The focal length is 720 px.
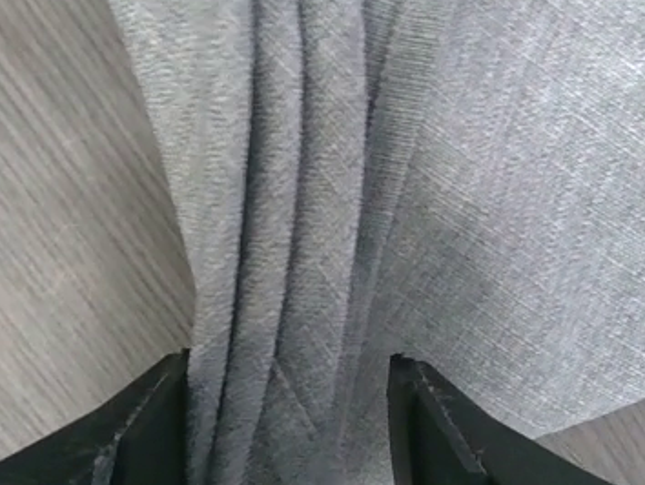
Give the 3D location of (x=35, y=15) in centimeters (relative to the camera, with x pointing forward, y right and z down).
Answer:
(14.2, -5.7, -4.4)

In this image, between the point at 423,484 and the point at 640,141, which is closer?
the point at 423,484

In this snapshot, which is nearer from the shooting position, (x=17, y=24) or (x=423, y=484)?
(x=423, y=484)

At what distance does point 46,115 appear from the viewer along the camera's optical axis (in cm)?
14.5

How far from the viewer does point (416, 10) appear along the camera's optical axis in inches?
5.87

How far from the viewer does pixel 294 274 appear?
0.481 ft

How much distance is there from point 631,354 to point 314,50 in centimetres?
10.3

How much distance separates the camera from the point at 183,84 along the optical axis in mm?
136

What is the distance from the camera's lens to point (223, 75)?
0.135m

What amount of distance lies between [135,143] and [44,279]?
3.5 centimetres

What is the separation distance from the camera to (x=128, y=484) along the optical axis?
9.1 cm

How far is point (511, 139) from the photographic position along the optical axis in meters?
0.158

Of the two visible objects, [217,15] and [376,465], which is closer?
[217,15]

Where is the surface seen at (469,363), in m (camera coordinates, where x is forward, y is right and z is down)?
(0.162, 0.034, 0.028)

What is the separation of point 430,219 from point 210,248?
0.049 metres

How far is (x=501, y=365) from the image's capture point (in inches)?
6.45

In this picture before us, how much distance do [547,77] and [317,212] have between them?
6.0 centimetres

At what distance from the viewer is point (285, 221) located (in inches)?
5.62

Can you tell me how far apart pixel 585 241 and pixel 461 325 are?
0.113 feet

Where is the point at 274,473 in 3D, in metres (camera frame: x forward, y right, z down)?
(0.153, -0.011, 0.051)

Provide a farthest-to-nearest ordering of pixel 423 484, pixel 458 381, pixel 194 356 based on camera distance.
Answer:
pixel 458 381 > pixel 194 356 > pixel 423 484

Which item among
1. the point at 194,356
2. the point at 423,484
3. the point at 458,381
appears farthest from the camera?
the point at 458,381

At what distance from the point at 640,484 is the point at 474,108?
0.337 ft
